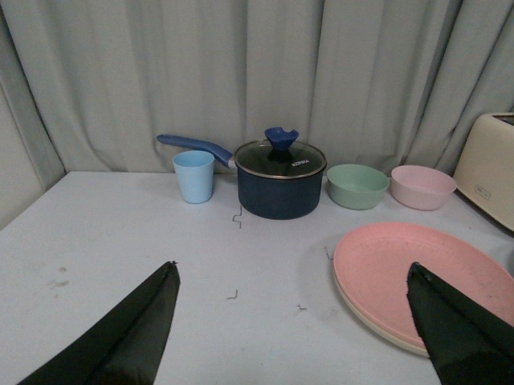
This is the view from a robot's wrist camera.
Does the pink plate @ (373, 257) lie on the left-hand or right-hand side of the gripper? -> The pink plate @ (373, 257)? right.
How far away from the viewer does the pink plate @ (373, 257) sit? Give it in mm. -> Roughly 484 mm.
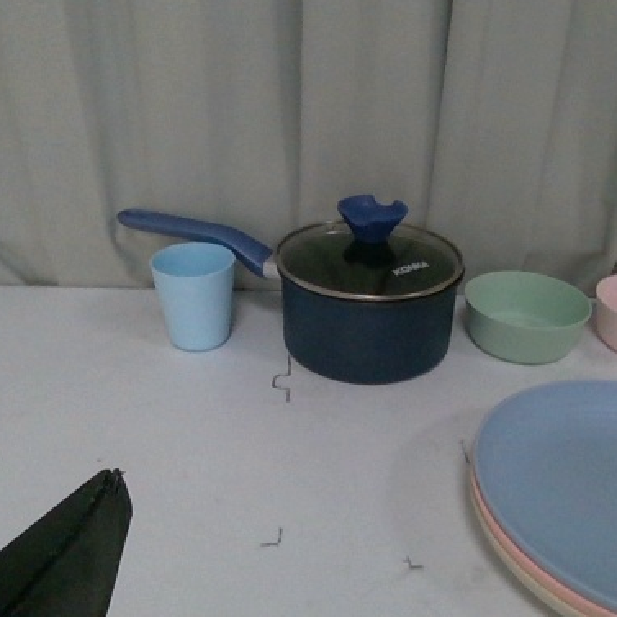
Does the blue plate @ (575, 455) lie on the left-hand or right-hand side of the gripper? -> The blue plate @ (575, 455)? right.
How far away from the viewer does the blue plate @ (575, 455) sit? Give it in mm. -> Roughly 485 mm.
